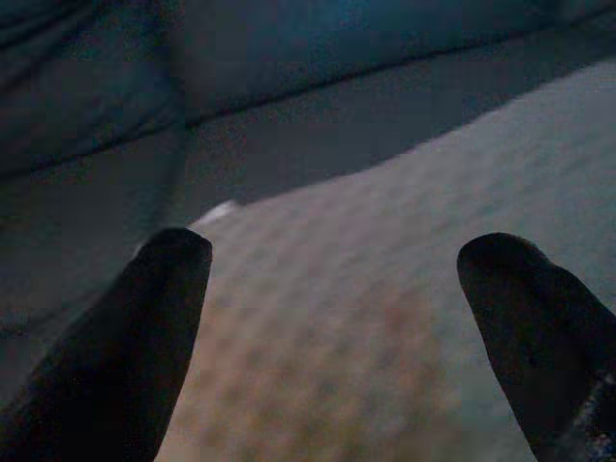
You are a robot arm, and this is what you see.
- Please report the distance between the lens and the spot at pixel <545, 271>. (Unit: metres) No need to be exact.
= 0.08
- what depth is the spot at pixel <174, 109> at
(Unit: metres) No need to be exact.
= 0.55
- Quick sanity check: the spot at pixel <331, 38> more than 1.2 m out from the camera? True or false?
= False
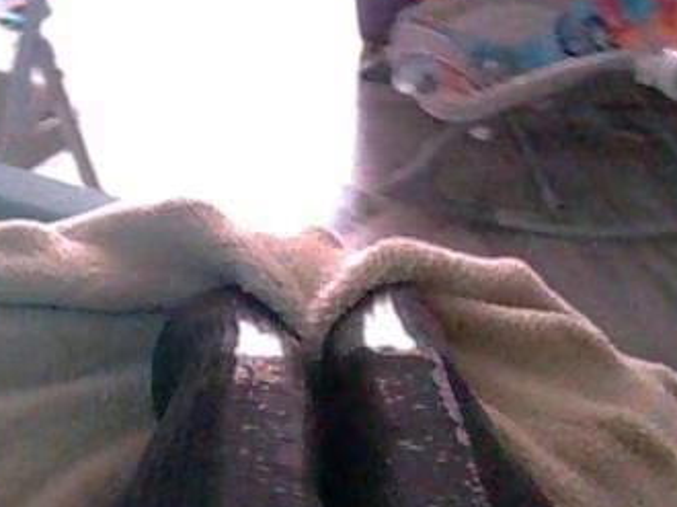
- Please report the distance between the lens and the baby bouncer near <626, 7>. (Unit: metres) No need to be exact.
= 1.34
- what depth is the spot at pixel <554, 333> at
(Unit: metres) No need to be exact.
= 0.12
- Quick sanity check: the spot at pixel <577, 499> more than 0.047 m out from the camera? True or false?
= True
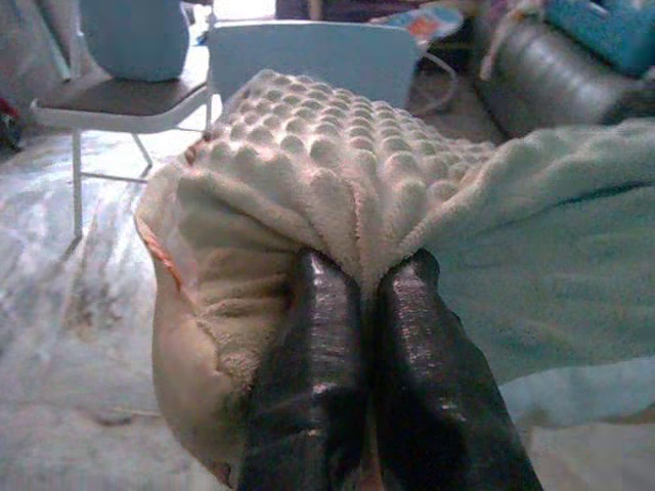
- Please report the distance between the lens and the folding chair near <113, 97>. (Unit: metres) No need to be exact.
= 0.99
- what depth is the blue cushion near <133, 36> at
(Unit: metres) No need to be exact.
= 1.01
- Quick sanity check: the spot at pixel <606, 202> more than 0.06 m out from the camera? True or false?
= True
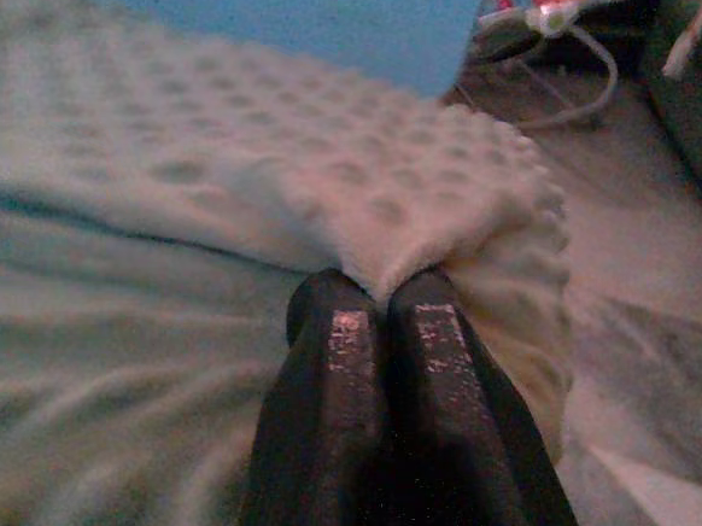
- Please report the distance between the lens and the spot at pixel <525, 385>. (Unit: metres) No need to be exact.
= 0.11
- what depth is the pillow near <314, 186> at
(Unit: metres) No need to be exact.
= 0.11
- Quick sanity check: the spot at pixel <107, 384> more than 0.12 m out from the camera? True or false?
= False
